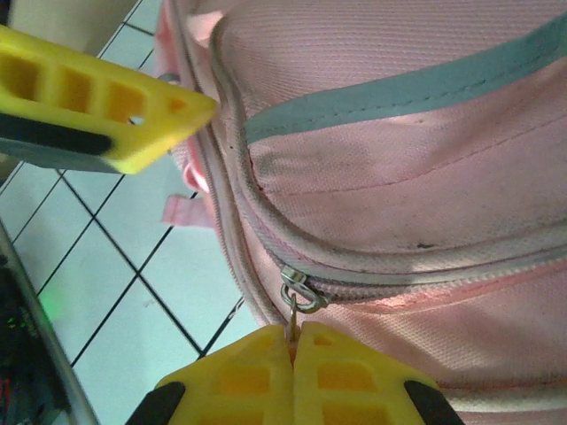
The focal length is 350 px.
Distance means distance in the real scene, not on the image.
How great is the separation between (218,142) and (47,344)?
1.030 feet

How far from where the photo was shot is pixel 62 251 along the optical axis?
35.8cm

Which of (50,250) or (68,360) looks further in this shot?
(50,250)

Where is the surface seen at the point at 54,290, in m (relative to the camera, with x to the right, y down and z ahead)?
(-0.226, 0.074, 0.343)

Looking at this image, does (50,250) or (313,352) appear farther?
(50,250)

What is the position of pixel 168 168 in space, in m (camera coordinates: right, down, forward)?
(-0.107, -0.044, 0.326)

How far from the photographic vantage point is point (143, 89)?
0.095m

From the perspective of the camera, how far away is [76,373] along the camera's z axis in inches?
11.54

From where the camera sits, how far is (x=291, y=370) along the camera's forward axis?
2.66 inches

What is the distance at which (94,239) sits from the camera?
0.341 meters

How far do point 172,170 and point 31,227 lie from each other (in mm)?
212

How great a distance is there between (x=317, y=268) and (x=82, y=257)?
328 millimetres

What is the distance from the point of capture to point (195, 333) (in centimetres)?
25.4

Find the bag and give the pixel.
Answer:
[399, 168]

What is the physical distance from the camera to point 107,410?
0.266 m

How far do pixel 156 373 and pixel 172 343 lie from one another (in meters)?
0.024

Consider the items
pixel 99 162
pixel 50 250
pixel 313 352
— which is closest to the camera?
pixel 313 352

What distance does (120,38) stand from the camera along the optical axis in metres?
0.458
